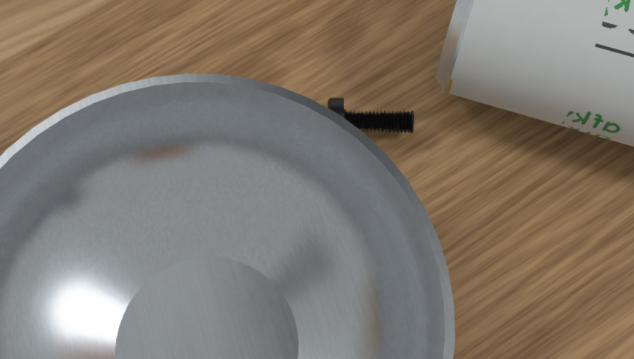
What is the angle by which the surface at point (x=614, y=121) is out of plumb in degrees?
approximately 13 degrees
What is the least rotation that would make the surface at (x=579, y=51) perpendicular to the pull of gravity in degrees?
approximately 37 degrees
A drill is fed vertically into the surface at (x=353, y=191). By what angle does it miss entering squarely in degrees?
approximately 55 degrees
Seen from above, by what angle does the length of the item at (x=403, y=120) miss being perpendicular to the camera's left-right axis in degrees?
approximately 88 degrees
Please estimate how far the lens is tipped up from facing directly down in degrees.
approximately 19 degrees
